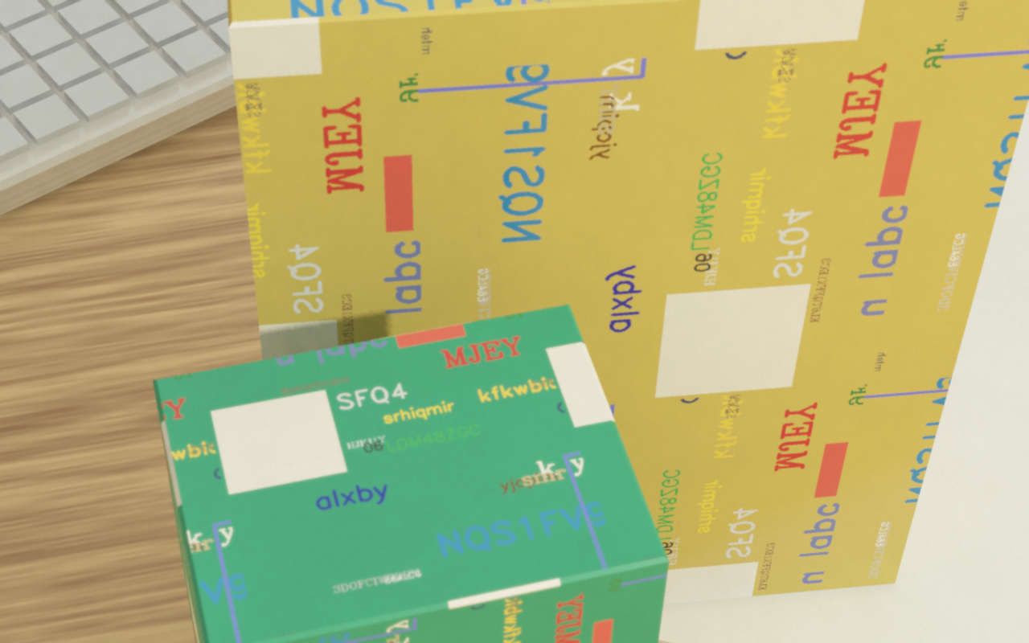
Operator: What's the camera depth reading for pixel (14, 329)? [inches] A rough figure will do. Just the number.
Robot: 25
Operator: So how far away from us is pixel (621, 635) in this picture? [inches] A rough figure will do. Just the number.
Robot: 15
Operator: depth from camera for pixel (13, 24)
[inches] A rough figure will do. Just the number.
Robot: 28
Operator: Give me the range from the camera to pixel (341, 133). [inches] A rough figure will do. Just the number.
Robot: 17
